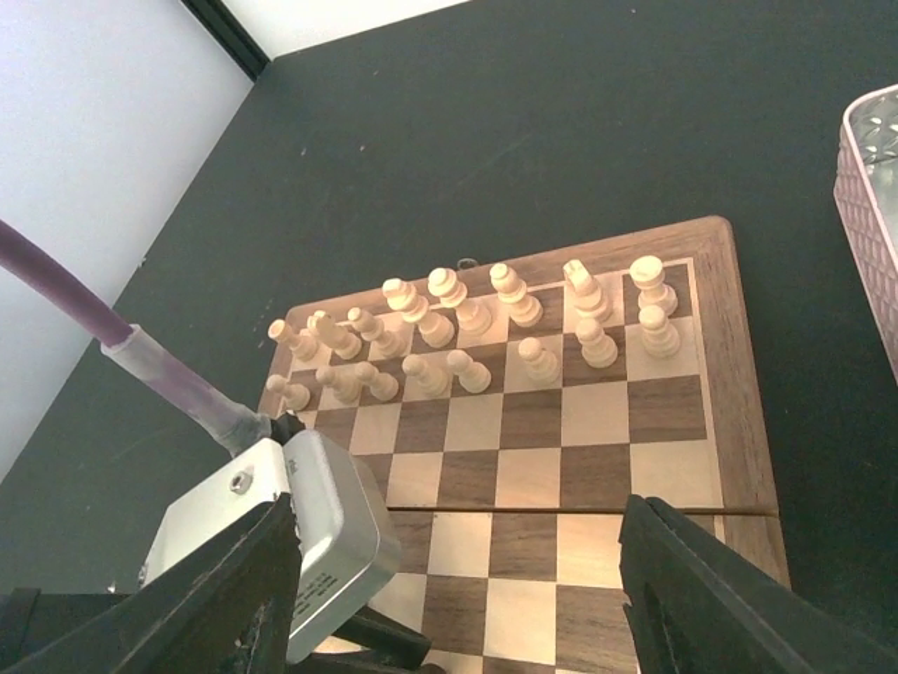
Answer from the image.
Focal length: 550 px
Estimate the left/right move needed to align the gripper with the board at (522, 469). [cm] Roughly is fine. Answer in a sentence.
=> The lateral shift required before the jaws line up with the board at (522, 469) is 3 centimeters to the right.
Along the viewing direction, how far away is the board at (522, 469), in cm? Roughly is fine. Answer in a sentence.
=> The board at (522, 469) lies at roughly 25 centimeters from the camera.
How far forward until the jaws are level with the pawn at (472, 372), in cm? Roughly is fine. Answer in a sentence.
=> Projected onto the approach axis, the distance from the fingertips to the pawn at (472, 372) comes to 17 centimeters.
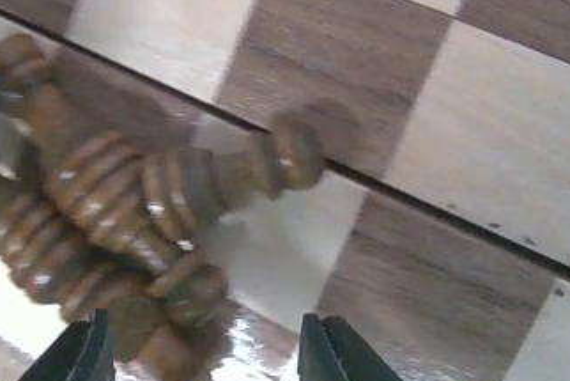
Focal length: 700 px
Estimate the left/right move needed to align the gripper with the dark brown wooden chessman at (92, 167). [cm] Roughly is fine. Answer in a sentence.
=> The lateral shift required before the jaws line up with the dark brown wooden chessman at (92, 167) is 2 centimeters to the left.
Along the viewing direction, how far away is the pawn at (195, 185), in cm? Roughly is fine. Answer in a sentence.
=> The pawn at (195, 185) lies at roughly 11 centimeters from the camera.
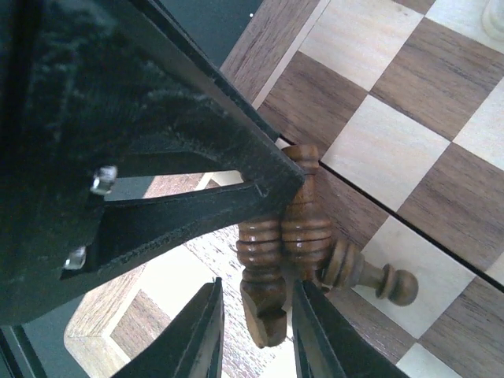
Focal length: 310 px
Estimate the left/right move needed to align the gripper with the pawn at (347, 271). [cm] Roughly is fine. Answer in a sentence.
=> The lateral shift required before the jaws line up with the pawn at (347, 271) is 3 centimeters to the right.
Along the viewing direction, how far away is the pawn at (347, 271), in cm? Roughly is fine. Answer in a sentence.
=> The pawn at (347, 271) lies at roughly 9 centimeters from the camera.
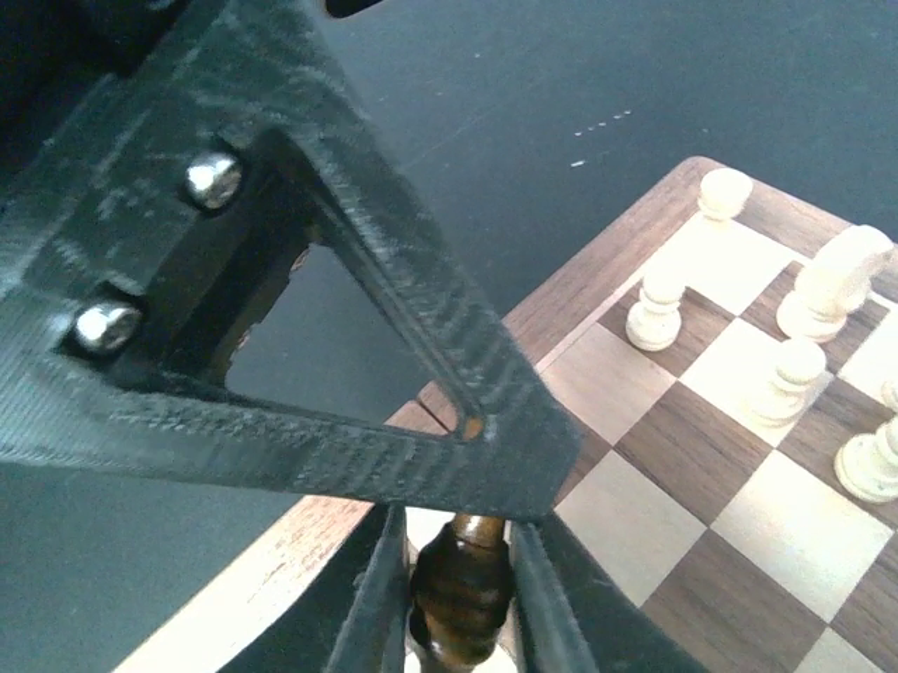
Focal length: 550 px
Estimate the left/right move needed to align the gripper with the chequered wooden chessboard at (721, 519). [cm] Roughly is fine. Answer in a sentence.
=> The lateral shift required before the jaws line up with the chequered wooden chessboard at (721, 519) is 7 centimeters to the right.
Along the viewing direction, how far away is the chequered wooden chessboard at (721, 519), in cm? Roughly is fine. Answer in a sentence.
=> The chequered wooden chessboard at (721, 519) lies at roughly 14 centimeters from the camera.
